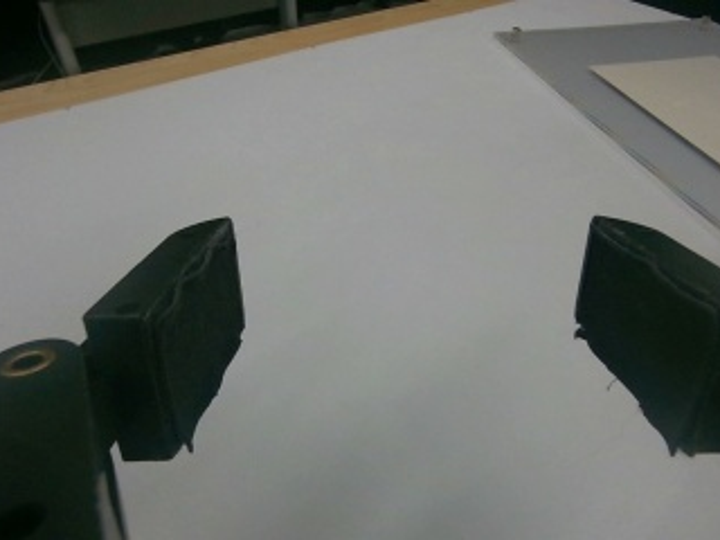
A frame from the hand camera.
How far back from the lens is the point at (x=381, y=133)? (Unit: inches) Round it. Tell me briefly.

The depth of the point at (x=381, y=133) is 13 inches.

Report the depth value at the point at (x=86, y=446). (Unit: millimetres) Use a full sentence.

The range from the camera to the point at (x=86, y=446) is 56 millimetres.

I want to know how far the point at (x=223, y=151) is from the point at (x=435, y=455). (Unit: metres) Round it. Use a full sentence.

The segment joining the point at (x=223, y=151) and the point at (x=435, y=455) has a length of 0.23 metres.

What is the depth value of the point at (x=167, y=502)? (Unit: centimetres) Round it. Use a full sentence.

The z-distance from the camera to the point at (x=167, y=502) is 16 centimetres.

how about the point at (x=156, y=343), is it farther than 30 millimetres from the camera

yes

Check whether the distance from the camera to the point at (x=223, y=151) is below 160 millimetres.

no

